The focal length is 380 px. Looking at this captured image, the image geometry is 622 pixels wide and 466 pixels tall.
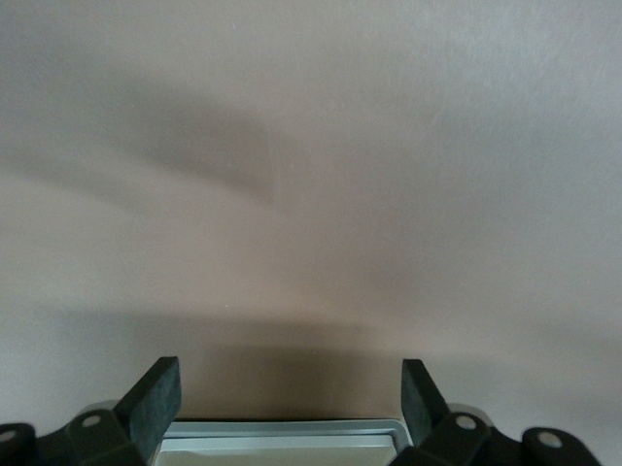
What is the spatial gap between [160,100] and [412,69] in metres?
0.146

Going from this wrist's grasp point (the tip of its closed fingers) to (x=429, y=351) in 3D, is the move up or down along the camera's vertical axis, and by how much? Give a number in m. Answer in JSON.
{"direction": "down", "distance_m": 0.048}

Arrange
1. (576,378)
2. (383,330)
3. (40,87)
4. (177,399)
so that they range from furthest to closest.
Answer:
(576,378) → (383,330) → (40,87) → (177,399)

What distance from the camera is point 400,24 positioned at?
0.659ft

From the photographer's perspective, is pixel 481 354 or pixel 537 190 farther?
pixel 481 354

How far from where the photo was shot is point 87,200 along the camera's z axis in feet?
0.828

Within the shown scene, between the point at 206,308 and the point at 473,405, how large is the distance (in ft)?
1.032

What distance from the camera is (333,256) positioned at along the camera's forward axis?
0.289 metres

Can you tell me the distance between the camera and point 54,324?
0.318 metres

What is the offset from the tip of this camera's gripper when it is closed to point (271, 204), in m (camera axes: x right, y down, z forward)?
(-0.019, -0.085, 0.096)

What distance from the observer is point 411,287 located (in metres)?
0.310

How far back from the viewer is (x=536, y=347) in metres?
0.363

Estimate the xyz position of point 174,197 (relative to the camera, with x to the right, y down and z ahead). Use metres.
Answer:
(-0.094, -0.027, 0.254)

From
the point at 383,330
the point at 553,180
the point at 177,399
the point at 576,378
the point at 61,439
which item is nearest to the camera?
the point at 61,439

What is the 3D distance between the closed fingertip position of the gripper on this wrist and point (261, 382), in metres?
0.232

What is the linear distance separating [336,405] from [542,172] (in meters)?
0.302

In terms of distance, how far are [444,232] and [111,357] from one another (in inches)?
12.34

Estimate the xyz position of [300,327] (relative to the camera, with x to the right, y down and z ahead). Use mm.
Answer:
(-12, 80, 333)

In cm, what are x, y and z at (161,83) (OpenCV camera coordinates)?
(-8.6, -8.8, 21.2)

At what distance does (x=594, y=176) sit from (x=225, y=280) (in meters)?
0.277

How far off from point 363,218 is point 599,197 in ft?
0.555

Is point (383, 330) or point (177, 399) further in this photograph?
point (383, 330)

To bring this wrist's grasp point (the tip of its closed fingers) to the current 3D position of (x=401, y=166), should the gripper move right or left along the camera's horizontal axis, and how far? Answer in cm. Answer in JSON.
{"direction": "right", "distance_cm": 6.8}

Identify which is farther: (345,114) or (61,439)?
(345,114)

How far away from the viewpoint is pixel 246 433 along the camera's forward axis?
404mm

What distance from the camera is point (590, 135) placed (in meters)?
0.240

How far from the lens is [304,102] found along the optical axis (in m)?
0.222
